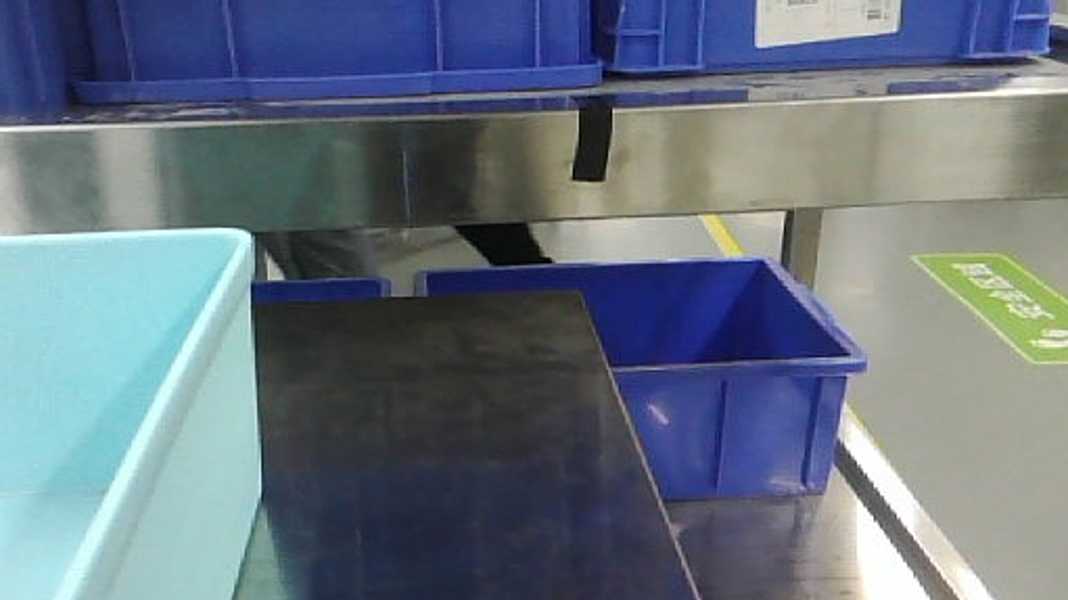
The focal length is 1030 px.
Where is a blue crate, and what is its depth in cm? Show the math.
Pixel: (678, 9)
Endpoints: (596, 9), (1050, 9)
Span in pixels = 1050 - 596 = 454 px
True span ≈ 32.1 cm
Distance = focal length · true span / span in pixels = 1030 · 32.1 / 454 = 72.8 cm
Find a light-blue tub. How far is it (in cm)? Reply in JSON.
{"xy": [40, 458], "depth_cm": 39.5}
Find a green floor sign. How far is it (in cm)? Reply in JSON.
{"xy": [1029, 316], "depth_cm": 247.8}
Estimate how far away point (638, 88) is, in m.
0.70
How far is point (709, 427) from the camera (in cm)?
110.9
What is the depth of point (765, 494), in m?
1.16
